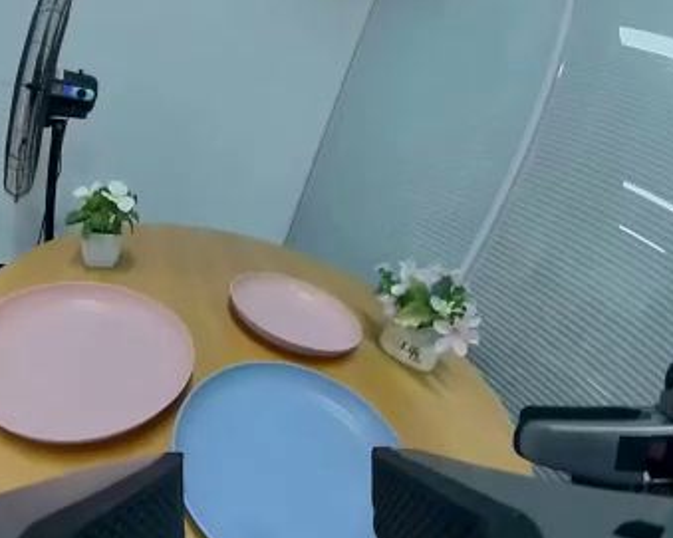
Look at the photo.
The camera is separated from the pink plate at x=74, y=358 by 0.232 m.
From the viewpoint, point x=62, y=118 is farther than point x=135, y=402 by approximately 0.479 m.
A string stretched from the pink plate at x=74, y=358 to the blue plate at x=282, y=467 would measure 0.249 m.
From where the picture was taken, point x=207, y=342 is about 0.376 m away.
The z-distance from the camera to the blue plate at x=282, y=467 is 0.242 m.
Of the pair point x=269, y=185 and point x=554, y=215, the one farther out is point x=269, y=185.
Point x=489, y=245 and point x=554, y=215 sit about 0.230 m from each other.
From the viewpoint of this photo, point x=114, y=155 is 1.248 m away.
